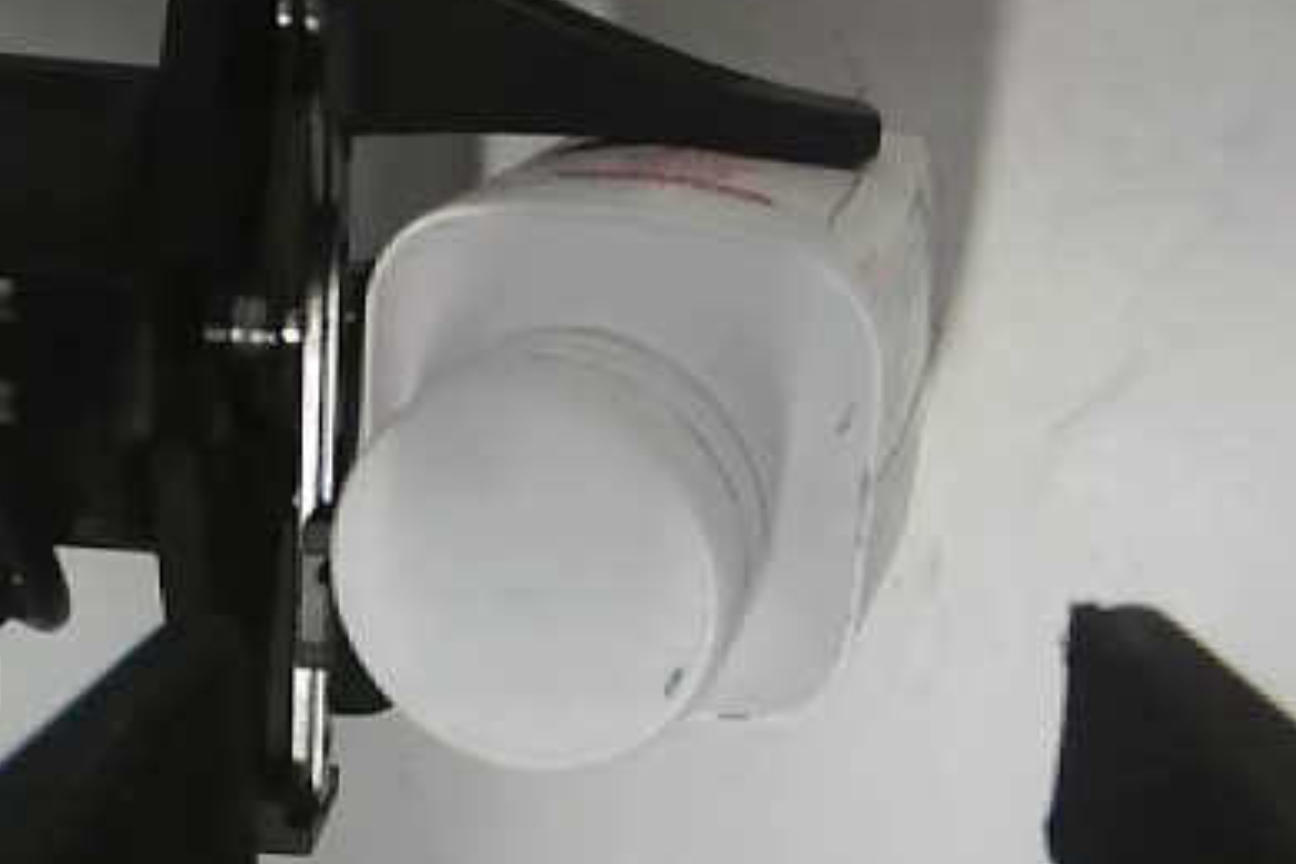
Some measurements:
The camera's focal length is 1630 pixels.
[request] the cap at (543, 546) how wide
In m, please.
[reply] It measures about 0.044 m.
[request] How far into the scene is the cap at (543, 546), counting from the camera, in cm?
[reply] About 15.6 cm.
